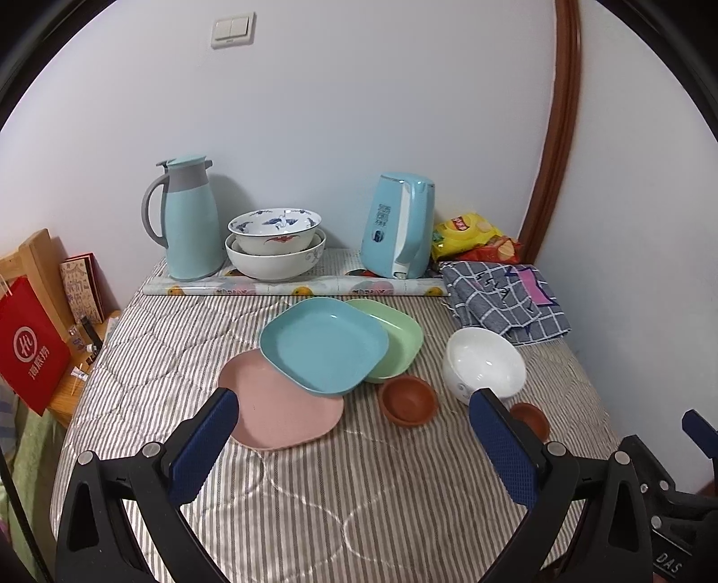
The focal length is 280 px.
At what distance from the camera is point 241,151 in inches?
18.82

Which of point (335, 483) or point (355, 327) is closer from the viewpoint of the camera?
point (335, 483)

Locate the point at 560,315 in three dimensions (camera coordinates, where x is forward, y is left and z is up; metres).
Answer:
(0.465, -0.435, -0.007)

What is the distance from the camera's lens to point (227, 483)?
0.23 meters

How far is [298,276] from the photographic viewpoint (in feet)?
1.70

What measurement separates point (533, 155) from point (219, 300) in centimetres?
84.2

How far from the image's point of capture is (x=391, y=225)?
1.598 ft

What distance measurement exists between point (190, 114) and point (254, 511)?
695mm

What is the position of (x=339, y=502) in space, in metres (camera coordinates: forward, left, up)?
(0.235, 0.016, -0.196)

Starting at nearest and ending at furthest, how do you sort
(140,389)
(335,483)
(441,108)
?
(335,483), (140,389), (441,108)

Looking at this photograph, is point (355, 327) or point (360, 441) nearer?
point (360, 441)

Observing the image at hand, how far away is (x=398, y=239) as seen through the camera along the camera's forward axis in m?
0.49

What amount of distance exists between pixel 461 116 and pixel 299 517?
0.77m

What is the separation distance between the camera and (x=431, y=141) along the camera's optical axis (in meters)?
0.52

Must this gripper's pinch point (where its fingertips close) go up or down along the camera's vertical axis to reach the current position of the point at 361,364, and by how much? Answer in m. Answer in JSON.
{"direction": "down", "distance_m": 0.029}

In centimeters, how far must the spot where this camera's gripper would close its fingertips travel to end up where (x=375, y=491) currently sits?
19.5

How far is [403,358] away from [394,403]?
8.2 centimetres

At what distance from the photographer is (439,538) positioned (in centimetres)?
20.4

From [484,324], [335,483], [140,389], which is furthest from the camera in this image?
[484,324]

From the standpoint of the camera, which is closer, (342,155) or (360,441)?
(360,441)

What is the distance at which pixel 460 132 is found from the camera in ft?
1.67

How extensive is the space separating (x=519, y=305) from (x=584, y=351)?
0.27 meters

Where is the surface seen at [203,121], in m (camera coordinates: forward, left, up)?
(0.415, 0.320, 0.402)

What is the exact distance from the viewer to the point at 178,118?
39.2 centimetres

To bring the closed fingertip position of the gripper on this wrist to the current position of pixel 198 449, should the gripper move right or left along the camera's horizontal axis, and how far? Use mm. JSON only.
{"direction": "left", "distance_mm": 50}

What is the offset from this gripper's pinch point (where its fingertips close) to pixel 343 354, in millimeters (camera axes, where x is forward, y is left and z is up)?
(214, 14, -19)

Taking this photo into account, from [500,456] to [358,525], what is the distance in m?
0.22
